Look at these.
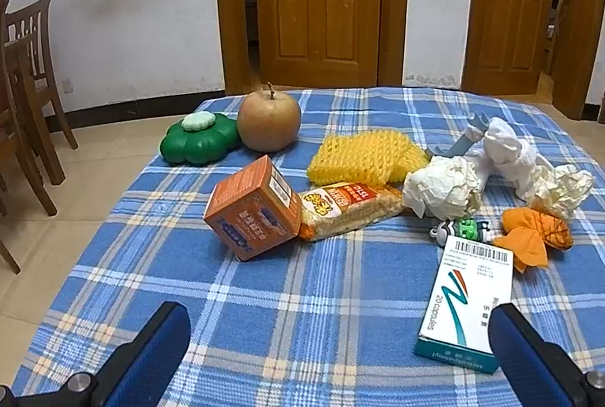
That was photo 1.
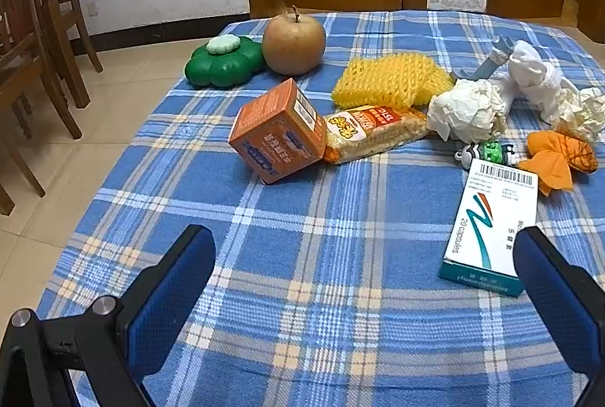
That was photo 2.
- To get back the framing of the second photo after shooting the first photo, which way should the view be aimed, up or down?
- Down
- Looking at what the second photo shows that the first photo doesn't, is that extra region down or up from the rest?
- Down
